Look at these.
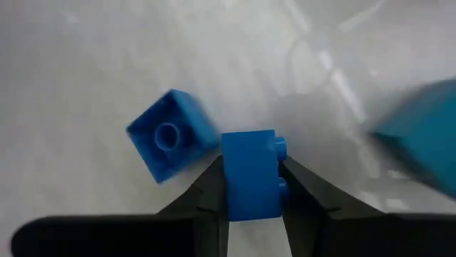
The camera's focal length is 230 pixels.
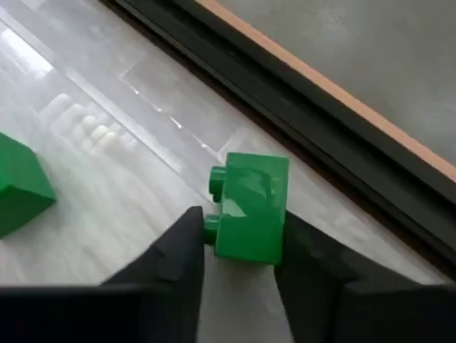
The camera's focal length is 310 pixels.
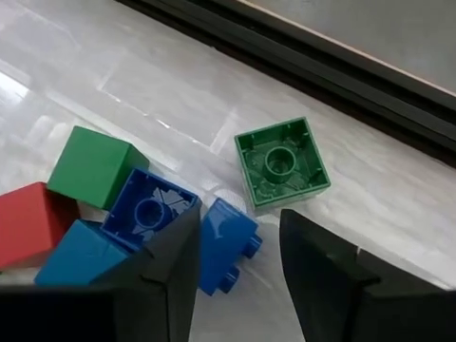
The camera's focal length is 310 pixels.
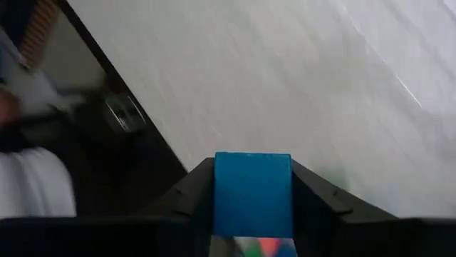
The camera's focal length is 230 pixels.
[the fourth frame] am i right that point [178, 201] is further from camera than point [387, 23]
no
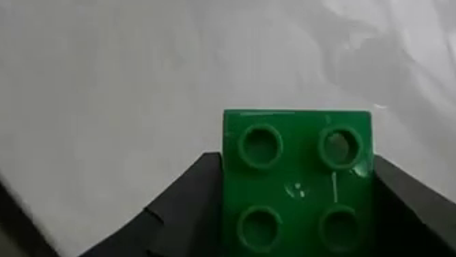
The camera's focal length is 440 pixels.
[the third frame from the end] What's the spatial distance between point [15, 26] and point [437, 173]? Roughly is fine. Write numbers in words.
twenty-seven centimetres
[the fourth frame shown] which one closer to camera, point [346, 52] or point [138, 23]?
point [346, 52]
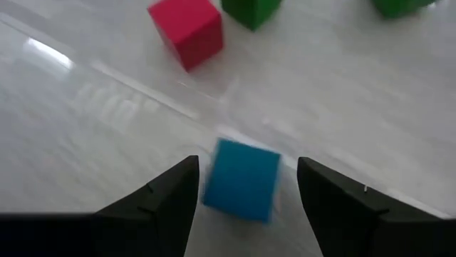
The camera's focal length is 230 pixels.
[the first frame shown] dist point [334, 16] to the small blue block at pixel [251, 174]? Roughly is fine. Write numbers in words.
nine centimetres
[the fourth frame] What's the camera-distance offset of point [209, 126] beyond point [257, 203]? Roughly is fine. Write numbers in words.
twenty-eight centimetres
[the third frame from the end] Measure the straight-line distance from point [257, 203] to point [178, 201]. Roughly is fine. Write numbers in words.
three centimetres
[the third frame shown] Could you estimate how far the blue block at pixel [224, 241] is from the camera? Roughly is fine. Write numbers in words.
twelve centimetres
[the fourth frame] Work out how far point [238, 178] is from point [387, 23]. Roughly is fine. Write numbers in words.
twenty-four centimetres
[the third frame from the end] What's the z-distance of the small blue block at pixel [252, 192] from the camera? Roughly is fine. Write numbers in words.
nine centimetres
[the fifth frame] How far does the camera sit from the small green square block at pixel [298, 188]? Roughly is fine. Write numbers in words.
nine centimetres
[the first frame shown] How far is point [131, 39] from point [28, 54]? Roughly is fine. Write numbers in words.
nine centimetres
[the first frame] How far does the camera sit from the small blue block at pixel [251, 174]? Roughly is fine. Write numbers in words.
eight centimetres
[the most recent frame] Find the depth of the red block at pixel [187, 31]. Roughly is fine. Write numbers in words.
thirteen centimetres
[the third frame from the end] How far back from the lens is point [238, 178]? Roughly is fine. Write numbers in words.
nine centimetres
